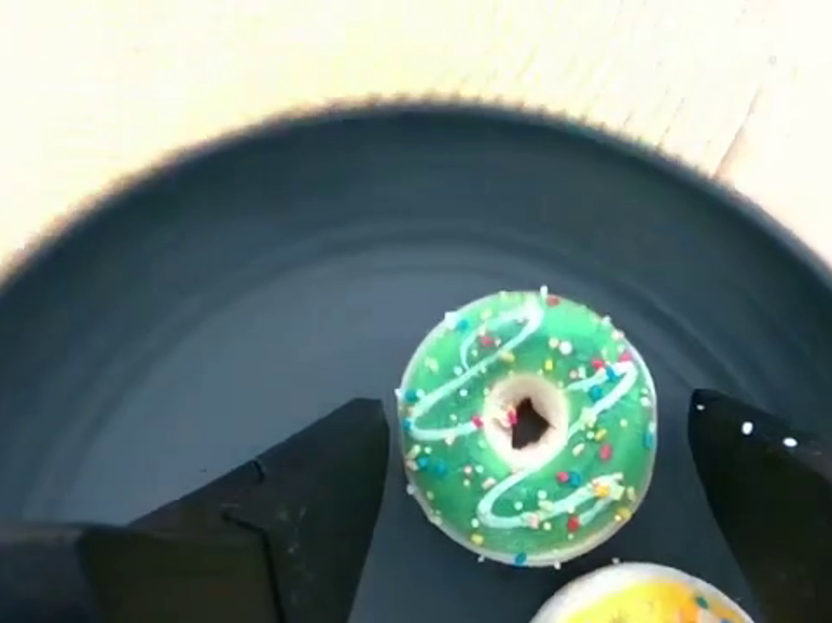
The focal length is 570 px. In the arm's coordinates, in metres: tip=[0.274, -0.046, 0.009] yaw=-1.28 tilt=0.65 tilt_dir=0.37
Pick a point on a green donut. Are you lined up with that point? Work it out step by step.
Green donut: at (525, 426)
Where the gripper would land if it went straight down: (541, 412)
Gap right in the picture ~ -0.004 m
Gap up in the picture ~ -0.002 m
Picture right, in the arm's axes = (cos(yaw), sin(yaw)) = (cos(-1.28), sin(-1.28)) = (0.287, -0.958)
Picture up, in the arm's axes = (-sin(yaw), cos(yaw)) = (0.958, 0.287)
Move = gap right * picture right + gap up * picture up = -0.004 * (0.287, -0.958) + (-0.002) * (0.958, 0.287) = (-0.003, 0.003) m
Goal = tip + move = (0.274, -0.046) + (-0.003, 0.003) = (0.271, -0.043) m
Distance to move = sqrt((-0.003)**2 + 0.003**2) = 0.004 m
Lined up (within 0.02 m)? 0.004 < 0.02, so yes
